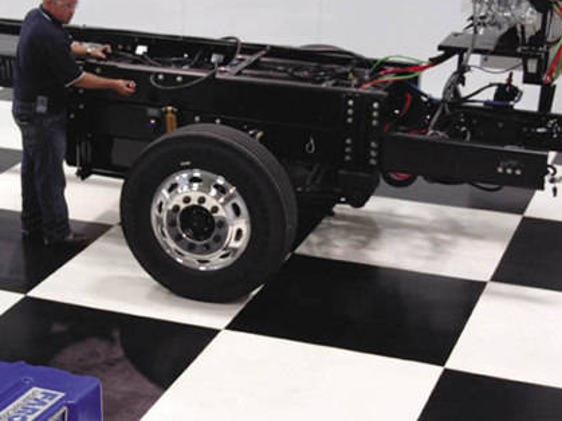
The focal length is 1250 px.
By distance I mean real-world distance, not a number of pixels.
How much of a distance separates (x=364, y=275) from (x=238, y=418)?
5.14ft

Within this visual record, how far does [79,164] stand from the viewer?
629 centimetres

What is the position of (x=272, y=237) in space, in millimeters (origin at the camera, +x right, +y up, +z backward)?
(-35, -119, -5439)

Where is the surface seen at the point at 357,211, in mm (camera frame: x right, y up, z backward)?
(419, -4, -6946)

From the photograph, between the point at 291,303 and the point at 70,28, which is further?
the point at 70,28

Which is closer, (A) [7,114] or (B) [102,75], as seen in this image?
(B) [102,75]

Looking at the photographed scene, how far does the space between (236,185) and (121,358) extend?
0.91m

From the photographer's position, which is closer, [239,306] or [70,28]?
[239,306]

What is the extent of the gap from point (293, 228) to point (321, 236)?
1.06 metres

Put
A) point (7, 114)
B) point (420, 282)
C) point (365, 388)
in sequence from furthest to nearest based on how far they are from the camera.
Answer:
1. point (7, 114)
2. point (420, 282)
3. point (365, 388)

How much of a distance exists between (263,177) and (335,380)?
37.0 inches

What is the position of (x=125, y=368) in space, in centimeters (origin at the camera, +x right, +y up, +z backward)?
(-63, -64, -506)

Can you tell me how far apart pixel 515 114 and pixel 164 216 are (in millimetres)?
1650

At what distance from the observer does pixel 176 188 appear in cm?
558

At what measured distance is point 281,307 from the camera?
18.6 feet

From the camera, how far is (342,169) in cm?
580

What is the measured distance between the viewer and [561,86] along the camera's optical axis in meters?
8.42

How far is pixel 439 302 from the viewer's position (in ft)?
19.1

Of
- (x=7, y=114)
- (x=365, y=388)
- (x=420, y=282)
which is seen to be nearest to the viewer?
(x=365, y=388)

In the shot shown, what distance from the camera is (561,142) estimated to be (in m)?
5.64

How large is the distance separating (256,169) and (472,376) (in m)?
1.24

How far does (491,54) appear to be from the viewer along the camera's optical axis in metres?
5.55

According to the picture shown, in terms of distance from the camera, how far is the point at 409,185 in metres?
7.29
